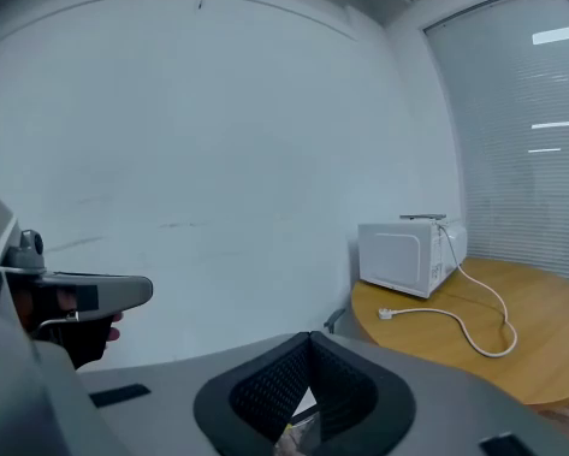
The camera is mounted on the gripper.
the spot at x=475, y=295 depth estimate: 36 cm
more distant of the spot at x=410, y=246 / the spot at x=309, y=101: the spot at x=309, y=101
point-to-point distance the spot at x=202, y=294–the spot at x=381, y=106: 123 cm
depth reading for the spot at x=381, y=106: 85 cm
the spot at x=202, y=294 distance to camera: 51 cm
